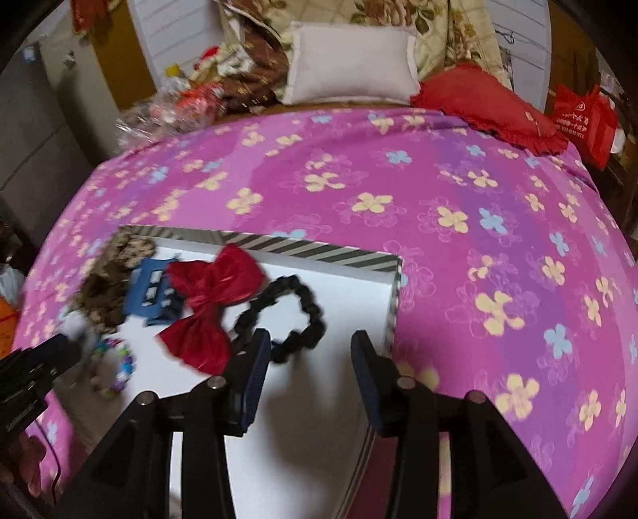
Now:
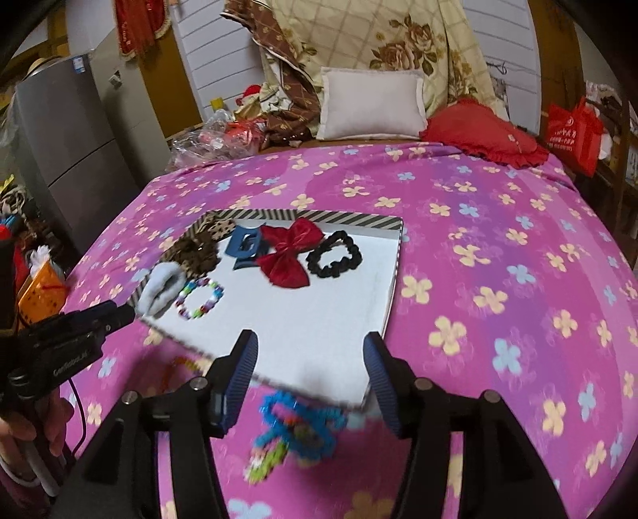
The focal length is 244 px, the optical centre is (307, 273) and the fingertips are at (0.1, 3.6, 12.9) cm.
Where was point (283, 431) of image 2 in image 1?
out of view
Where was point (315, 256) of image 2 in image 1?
[250, 318]
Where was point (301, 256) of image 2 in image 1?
[228, 316]
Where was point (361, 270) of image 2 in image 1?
[325, 348]
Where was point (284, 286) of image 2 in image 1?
[202, 370]
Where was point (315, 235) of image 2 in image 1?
[249, 279]
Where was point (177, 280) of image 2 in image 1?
[87, 339]
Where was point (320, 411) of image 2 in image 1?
out of view
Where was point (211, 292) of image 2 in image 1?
[120, 366]
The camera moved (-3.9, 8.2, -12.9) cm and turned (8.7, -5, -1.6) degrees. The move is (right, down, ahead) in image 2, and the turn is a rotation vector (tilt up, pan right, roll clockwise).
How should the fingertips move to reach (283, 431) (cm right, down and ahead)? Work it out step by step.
Match in image 1: out of view, so can't triangulate
Estimated depth ≈ 16.6 cm
Right of the camera ≈ -2.0 cm
Down from the camera ≈ 12.7 cm
From the fingertips = (right, down, depth) − fingertips = (-2.0, 12.7, 16.6) − (0.1, 3.6, 12.9) = (-2.1, 9.1, 3.7) cm
If I closed now, would that point be between the fingertips? no
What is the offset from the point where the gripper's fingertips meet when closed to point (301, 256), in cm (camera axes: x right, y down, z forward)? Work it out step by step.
Match in image 1: (228, 316)
Lens distortion: small
Corrected for the turn = (228, 316) rotated by (-8.7, 5, 1.6) degrees = (247, 352)
Shift in y = 352 − 256 = 96 px
Pixels from centre = 352 − 273 = 79 px
Depth = (focal length × move down − pixels from centre × move ahead) / shift = (244 × 8.2 − 79 × (-12.9)) / 96 = (2000.8 − (-1019.1)) / 96 = 3019.9 / 96 = 31.5 cm
Right of the camera = (x − centre x) × depth / focal length = (301 − 307) × 31.5 / 244 = -0.8 cm
Down from the camera = (y − centre y) × depth / focal length = (256 − 273) × 31.5 / 244 = -2.2 cm
From the fingertips = (right, down, depth) − fingertips = (-0.8, -2.2, 31.5) − (0.1, 3.6, 12.9) = (-0.9, -5.8, 18.6) cm
If I closed now, would that point be between the fingertips? no
